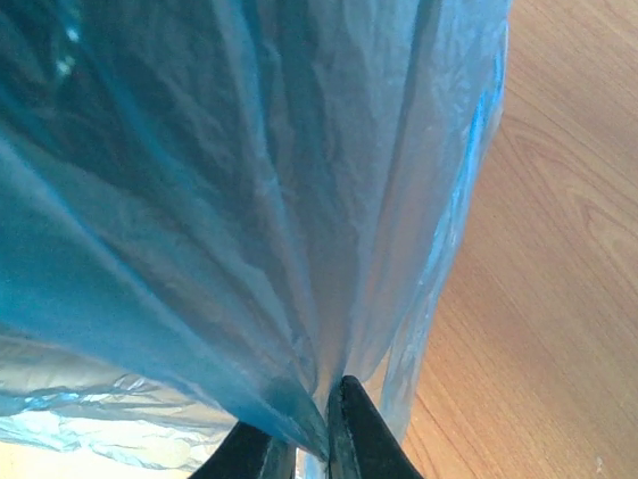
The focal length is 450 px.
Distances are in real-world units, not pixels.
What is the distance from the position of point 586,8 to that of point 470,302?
31.0 cm

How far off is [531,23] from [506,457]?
1.203ft

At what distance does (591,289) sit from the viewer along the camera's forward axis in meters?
0.303

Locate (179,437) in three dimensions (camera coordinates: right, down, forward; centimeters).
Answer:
(-8.5, 12.0, 26.6)

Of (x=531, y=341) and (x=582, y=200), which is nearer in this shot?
(x=531, y=341)

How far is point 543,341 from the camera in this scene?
29.1 cm

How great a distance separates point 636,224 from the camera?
0.320 metres

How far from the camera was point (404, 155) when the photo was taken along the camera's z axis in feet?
0.964

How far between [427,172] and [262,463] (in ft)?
0.895

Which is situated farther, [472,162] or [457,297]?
[472,162]

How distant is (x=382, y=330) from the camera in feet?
0.888

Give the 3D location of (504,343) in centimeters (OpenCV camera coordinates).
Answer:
(12.1, 6.8, 29.2)

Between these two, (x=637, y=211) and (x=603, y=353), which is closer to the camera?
(x=603, y=353)

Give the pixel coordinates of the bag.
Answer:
(289,256)

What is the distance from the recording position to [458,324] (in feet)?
0.980

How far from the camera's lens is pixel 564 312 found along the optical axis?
0.298 meters

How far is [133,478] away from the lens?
10.65 inches
